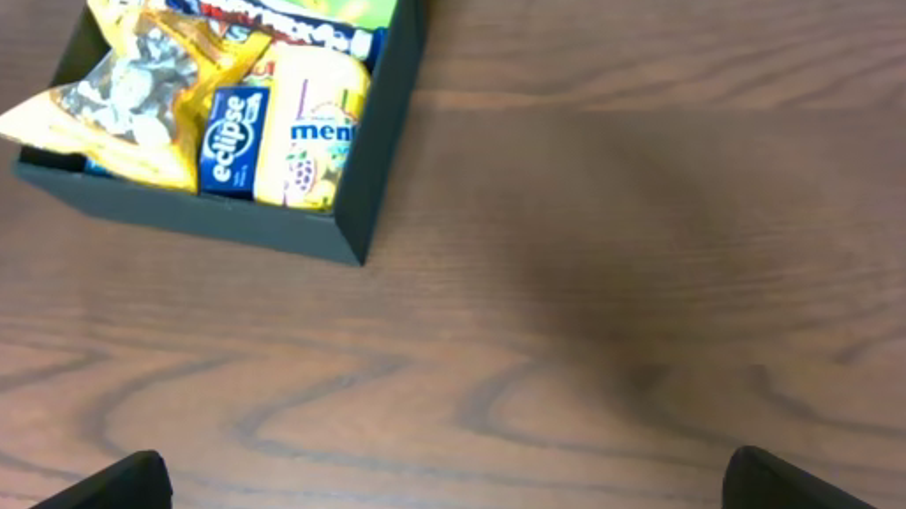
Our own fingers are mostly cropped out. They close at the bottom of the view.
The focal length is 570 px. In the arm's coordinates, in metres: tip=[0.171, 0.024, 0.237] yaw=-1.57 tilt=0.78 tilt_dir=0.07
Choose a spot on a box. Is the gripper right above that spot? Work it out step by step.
Box: at (332, 235)
Spot straight below the gripper: (467, 493)
Gap right in the picture ≈ -0.074 m
Gap up in the picture ≈ 0.137 m
Picture right, in the arm's axes = (cos(yaw), sin(yaw)) = (cos(-1.57), sin(-1.57)) = (0.001, -1.000)
Picture up, in the arm's axes = (-sin(yaw), cos(yaw)) = (1.000, 0.001)
Move = gap right * picture right + gap up * picture up = -0.074 * (0.001, -1.000) + 0.137 * (1.000, 0.001) = (0.137, 0.074) m
New position = tip + move = (0.171, 0.024) + (0.137, 0.074) = (0.308, 0.098) m
Length of the move = sqrt(0.137^2 + 0.074^2) = 0.156 m
Lined up (within 0.02 m)? 0.156 >= 0.02, so no
